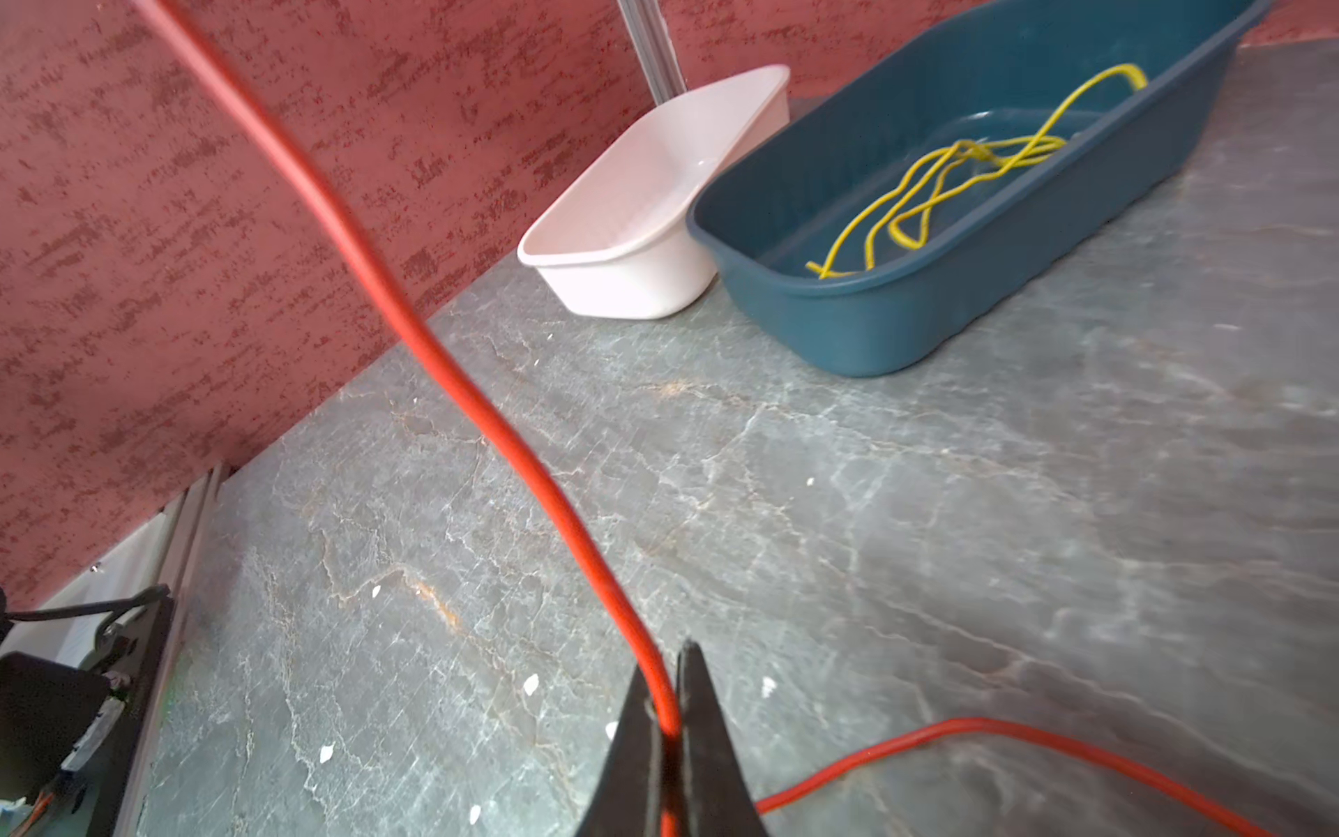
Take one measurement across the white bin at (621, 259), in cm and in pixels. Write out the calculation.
Real span: about 22.5 cm
Opposite edges: (567, 307), (786, 89)
Apparent span = sqrt((786 - 567)^2 + (307 - 89)^2) = 309 px
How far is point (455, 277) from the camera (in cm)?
62.2
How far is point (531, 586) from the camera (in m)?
0.24
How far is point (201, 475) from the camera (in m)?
0.54
